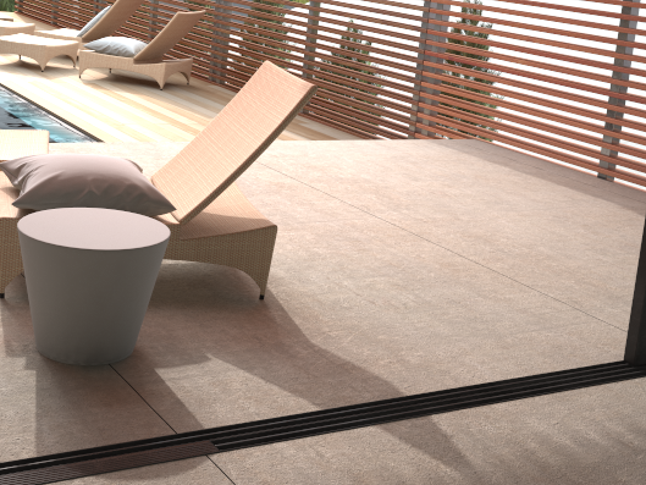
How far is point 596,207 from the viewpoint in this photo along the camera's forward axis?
6.38 m

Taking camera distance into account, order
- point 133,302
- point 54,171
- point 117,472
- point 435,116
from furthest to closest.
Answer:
point 435,116 → point 54,171 → point 133,302 → point 117,472

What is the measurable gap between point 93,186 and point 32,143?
1301 mm

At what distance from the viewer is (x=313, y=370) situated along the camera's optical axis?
3.53 metres

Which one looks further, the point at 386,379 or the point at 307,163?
the point at 307,163

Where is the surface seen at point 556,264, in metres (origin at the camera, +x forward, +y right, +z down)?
(5.08, 1.07, 0.09)

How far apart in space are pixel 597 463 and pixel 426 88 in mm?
5948

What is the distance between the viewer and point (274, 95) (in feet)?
13.9

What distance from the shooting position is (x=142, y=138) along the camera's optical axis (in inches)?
331

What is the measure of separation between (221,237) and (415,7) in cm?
523

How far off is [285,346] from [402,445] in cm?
76

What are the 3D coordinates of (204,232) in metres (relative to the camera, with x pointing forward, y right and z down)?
(4.06, -0.44, -0.04)

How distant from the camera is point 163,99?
10.4 m

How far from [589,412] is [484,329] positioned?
0.74 meters

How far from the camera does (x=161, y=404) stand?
3.16 metres

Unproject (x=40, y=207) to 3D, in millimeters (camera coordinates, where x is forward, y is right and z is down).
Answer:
(3790, -994, -124)

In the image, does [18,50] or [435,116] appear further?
[18,50]

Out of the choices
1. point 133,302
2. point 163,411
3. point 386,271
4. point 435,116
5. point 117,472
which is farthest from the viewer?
point 435,116

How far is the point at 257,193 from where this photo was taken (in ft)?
18.9

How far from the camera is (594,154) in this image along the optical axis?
23.9 ft

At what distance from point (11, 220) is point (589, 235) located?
3.14m

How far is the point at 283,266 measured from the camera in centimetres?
456

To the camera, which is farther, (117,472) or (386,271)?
(386,271)
